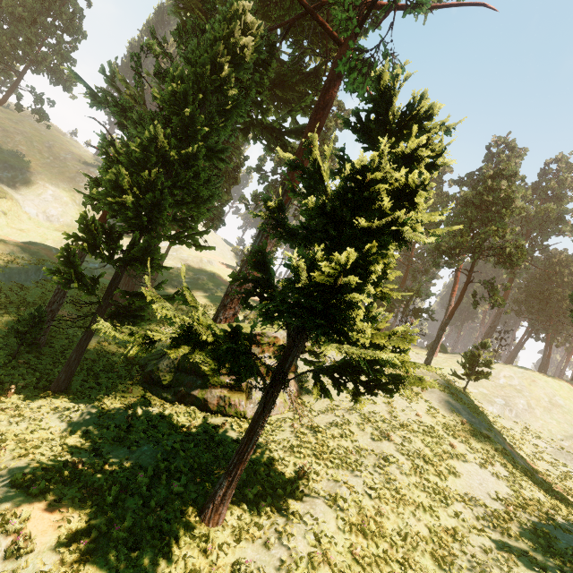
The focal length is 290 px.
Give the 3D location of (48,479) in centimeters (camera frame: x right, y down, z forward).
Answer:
(-796, 646, 959)

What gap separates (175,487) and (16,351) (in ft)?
50.4

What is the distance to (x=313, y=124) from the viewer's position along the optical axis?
19484mm

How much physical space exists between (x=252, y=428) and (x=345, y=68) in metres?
18.5

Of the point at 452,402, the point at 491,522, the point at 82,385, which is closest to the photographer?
the point at 491,522

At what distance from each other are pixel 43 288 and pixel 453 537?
1381 inches

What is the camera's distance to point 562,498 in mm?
17250

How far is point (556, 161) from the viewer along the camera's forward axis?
5431 cm

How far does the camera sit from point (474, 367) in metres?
28.4

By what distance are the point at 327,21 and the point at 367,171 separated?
2709 cm

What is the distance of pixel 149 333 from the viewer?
727 cm

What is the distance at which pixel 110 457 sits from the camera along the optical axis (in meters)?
11.7

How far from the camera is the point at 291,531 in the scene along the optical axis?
9820 millimetres

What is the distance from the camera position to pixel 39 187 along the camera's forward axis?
53656 mm

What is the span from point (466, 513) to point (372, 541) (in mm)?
5381

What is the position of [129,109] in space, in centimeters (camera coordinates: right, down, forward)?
(-1213, -1365, 2211)

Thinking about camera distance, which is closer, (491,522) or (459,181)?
(491,522)

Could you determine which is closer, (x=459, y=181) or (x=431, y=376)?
(x=431, y=376)

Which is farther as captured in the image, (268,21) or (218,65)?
(268,21)

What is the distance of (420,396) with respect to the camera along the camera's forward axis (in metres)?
20.7

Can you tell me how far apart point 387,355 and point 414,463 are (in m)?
12.7

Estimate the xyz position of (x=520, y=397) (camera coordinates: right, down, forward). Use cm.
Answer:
(2558, 1218, 3130)

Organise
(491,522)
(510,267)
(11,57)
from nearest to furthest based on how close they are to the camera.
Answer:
(491,522), (510,267), (11,57)
